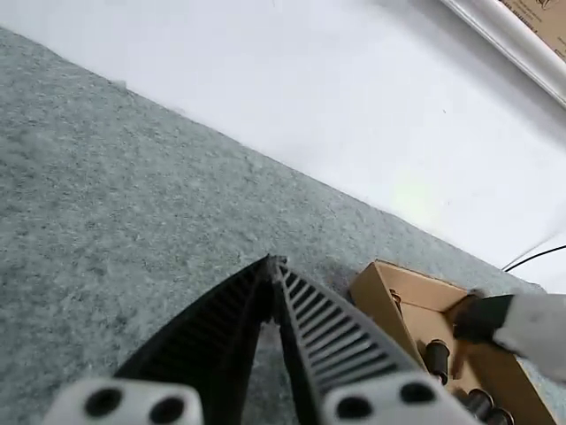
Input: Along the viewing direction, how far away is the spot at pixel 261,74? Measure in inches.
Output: 16.6 in
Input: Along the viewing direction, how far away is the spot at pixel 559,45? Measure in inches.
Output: 16.7 in
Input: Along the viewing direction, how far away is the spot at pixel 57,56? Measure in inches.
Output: 14.9 in
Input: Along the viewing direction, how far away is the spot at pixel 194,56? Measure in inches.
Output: 15.8 in
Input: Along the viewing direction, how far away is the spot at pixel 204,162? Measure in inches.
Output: 15.4 in
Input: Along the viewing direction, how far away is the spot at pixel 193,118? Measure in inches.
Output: 17.4 in
